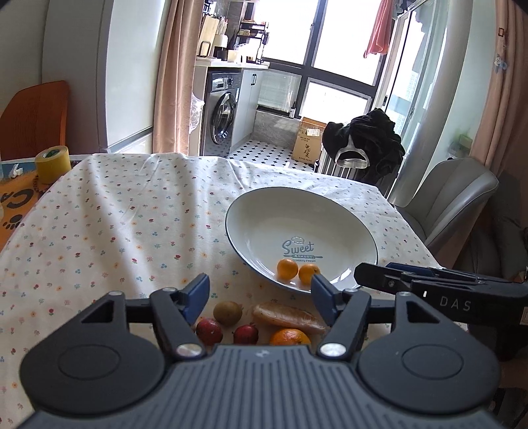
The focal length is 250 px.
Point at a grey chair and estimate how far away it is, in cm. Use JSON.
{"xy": [445, 197], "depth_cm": 94.9}
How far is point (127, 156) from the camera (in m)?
0.471
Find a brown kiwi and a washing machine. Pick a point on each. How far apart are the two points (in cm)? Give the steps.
Brown kiwi: pixel (227, 312), depth ≈ 22.2 cm
Washing machine: pixel (224, 115), depth ≈ 185.0 cm
Gap in the image plane ≈ 97.1 cm
Depth gap = 185.0 - 22.2 = 162.8 cm
Distance = sqrt(gap in the image plane^2 + depth gap^2) = sqrt(97.1^2 + 162.8^2) = 189.6 cm
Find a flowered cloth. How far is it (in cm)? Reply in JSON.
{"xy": [115, 224], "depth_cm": 28.7}
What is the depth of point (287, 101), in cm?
266.8
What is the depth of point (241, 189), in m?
0.438
